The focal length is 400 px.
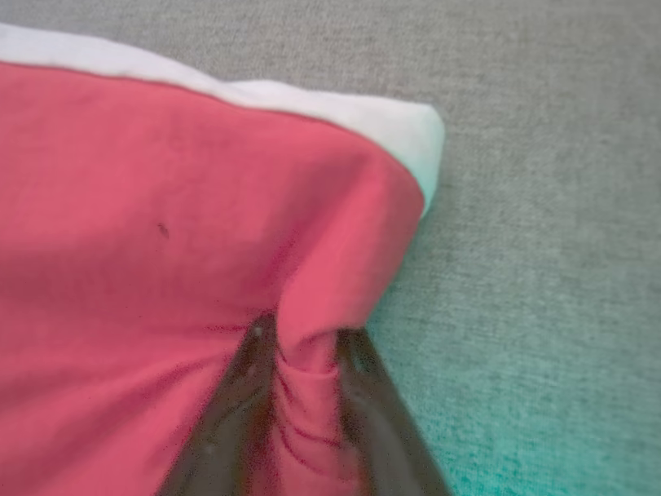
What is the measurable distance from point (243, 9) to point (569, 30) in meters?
0.11

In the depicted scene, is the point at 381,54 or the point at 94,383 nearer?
the point at 94,383

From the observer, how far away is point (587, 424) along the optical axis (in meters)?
0.09

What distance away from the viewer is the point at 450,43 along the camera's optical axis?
0.442ft

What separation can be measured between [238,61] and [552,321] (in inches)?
4.99

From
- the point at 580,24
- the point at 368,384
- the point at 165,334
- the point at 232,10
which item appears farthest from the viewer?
the point at 232,10

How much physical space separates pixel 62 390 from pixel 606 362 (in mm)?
128

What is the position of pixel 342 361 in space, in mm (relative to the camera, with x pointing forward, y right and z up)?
(81, 2, -23)

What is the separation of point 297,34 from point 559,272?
4.45 inches

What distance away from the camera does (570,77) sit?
0.406ft

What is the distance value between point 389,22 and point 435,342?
0.11 meters

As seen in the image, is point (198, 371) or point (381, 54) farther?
point (381, 54)

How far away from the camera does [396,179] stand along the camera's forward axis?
92mm

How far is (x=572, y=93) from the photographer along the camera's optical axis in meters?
0.12

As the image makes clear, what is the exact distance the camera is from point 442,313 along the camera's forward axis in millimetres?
101

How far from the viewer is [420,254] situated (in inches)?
4.22

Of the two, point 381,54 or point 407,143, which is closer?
point 407,143

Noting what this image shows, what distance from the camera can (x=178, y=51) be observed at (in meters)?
0.15

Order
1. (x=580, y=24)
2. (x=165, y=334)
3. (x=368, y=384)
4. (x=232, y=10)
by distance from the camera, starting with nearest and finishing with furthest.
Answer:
1. (x=368, y=384)
2. (x=165, y=334)
3. (x=580, y=24)
4. (x=232, y=10)

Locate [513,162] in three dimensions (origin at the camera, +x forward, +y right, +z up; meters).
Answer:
(0.114, 0.049, 0.022)

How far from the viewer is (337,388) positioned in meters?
0.08

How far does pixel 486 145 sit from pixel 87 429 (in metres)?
0.13

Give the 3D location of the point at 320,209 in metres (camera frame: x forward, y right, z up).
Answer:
(0.092, -0.002, 0.009)
